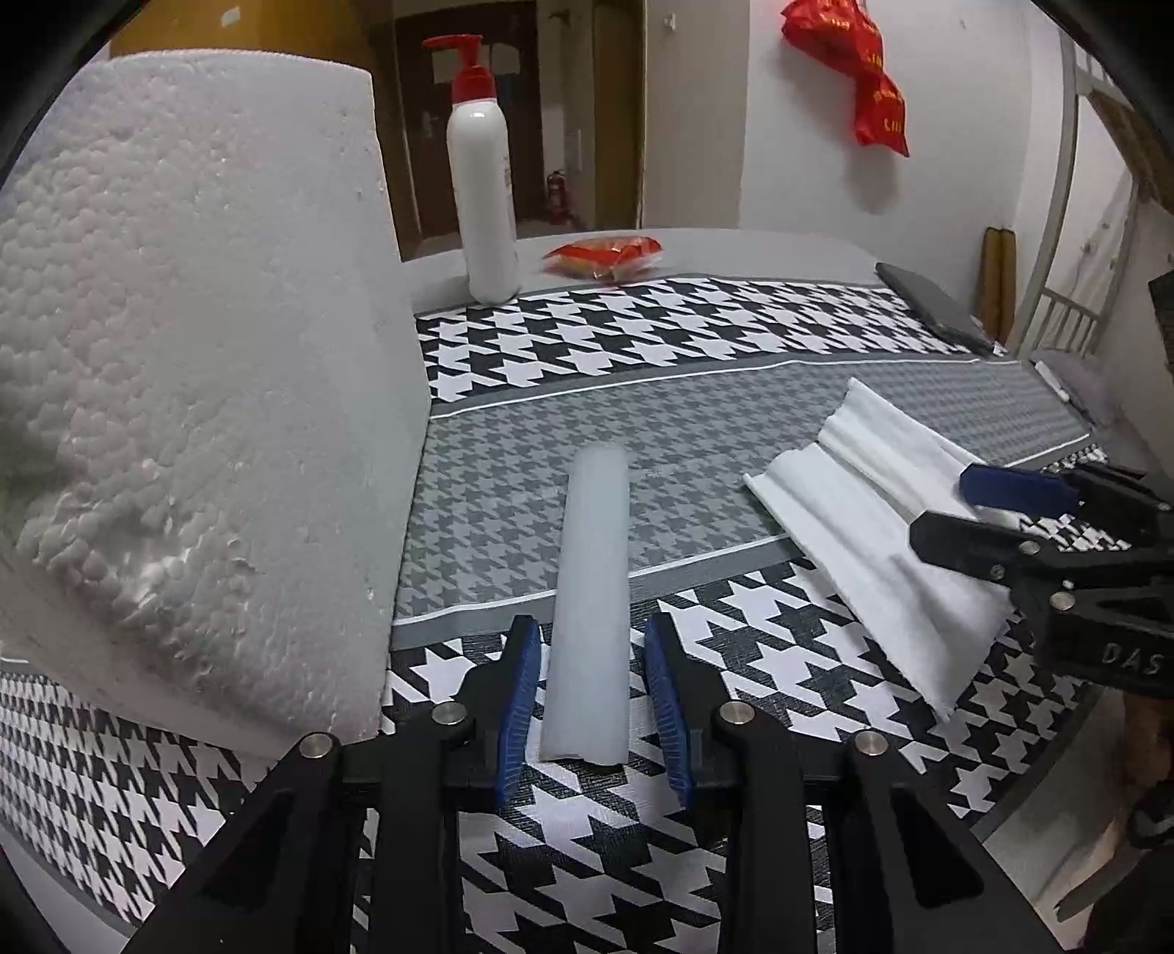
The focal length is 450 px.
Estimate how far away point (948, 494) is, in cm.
15.7
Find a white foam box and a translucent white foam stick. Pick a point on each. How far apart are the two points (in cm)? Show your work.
White foam box: at (213, 385), depth ~ 5.4 cm
Translucent white foam stick: at (585, 720), depth ~ 11.0 cm
Offset across the image ~ 9.8 cm
Depth offset = 11.0 - 5.4 = 5.6 cm
Straight-line distance = sqrt(offset across the image**2 + depth offset**2) = sqrt(9.8**2 + 5.6**2) = 11.3 cm
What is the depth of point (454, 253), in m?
0.374
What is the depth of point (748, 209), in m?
1.050
